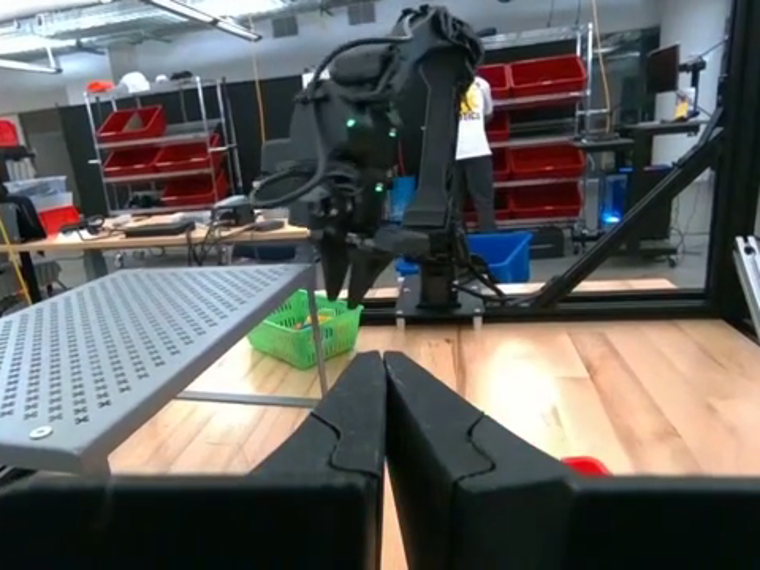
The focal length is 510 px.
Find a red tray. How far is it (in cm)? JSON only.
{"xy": [556, 160], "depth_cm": 350.2}
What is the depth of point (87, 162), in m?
4.584
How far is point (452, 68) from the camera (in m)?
0.676
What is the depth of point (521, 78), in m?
3.514
